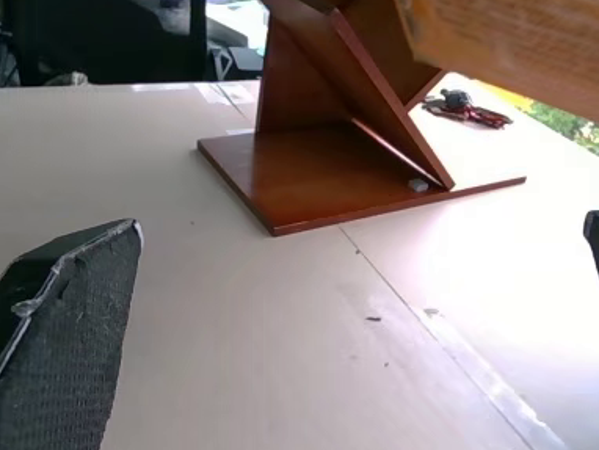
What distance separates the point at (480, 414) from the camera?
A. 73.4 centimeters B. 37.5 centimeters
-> B. 37.5 centimeters
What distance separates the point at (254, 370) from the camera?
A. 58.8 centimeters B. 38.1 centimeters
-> B. 38.1 centimeters
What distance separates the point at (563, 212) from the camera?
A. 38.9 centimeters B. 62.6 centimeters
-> B. 62.6 centimeters
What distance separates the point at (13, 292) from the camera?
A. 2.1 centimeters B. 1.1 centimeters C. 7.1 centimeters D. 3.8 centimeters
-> C. 7.1 centimeters
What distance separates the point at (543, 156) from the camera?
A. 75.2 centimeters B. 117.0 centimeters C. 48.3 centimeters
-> A. 75.2 centimeters
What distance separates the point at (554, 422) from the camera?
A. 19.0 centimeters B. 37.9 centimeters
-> B. 37.9 centimeters
